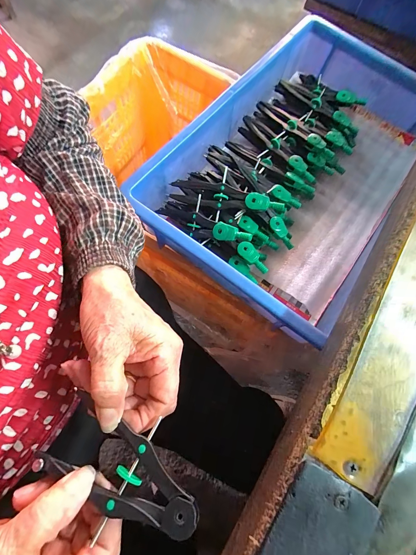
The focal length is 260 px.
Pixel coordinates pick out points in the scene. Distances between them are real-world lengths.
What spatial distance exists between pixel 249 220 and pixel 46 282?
0.776 feet

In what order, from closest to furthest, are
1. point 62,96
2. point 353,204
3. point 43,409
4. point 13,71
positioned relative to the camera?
point 13,71 < point 43,409 < point 62,96 < point 353,204

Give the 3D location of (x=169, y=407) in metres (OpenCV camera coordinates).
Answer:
(-0.027, 0.091, 0.180)

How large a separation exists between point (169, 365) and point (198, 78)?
0.54 m

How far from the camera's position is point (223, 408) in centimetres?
47.9

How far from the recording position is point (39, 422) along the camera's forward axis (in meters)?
0.22

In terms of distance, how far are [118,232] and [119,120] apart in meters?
0.41

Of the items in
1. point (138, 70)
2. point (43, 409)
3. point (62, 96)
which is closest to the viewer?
point (43, 409)

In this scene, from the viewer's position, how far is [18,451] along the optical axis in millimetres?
209

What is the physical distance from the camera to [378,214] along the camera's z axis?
40.4 cm

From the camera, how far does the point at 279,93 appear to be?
438 mm

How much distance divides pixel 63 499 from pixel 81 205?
0.21 meters

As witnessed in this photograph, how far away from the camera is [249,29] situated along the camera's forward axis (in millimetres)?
1383

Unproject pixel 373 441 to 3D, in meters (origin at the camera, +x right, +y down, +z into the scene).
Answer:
(0.107, 0.107, 0.171)

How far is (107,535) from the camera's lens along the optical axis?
146 millimetres

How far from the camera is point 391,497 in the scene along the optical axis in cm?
16.0

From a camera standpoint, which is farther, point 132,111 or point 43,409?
point 132,111

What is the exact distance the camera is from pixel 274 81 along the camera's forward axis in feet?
1.40

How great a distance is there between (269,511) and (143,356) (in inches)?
4.77

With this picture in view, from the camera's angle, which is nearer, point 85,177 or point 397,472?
point 397,472

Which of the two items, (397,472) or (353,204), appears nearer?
(397,472)

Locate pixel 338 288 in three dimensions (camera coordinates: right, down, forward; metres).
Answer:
(0.168, 0.016, 0.350)
